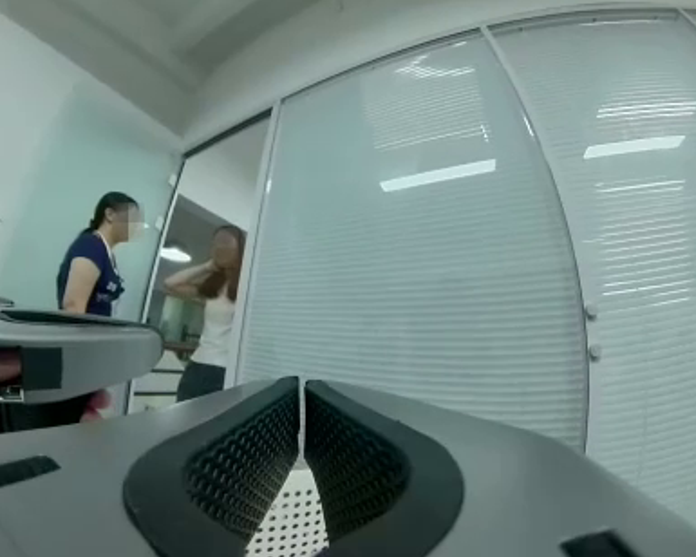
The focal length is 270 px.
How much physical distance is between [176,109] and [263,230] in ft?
5.557

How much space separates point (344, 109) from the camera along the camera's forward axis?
3.533ft

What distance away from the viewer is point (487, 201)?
0.755 meters

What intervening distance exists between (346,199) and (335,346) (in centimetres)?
50.7

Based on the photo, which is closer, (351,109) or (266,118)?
(351,109)

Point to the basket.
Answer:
[291, 518]

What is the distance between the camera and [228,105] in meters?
1.513

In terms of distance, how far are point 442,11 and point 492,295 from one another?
1.407 metres

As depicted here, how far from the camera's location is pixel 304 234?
99.9 centimetres

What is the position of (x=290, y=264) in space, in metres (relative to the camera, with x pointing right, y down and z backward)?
(-0.212, -0.048, -0.992)

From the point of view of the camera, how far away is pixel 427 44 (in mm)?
969

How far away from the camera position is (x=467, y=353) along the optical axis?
0.692m

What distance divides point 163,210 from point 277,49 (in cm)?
140.6

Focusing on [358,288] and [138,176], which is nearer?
[358,288]

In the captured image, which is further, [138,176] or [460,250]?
[138,176]

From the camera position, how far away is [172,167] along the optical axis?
156.7 centimetres

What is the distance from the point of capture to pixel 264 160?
46.32 inches

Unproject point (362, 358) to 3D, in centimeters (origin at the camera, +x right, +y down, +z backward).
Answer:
(4.5, 23.5, -80.2)
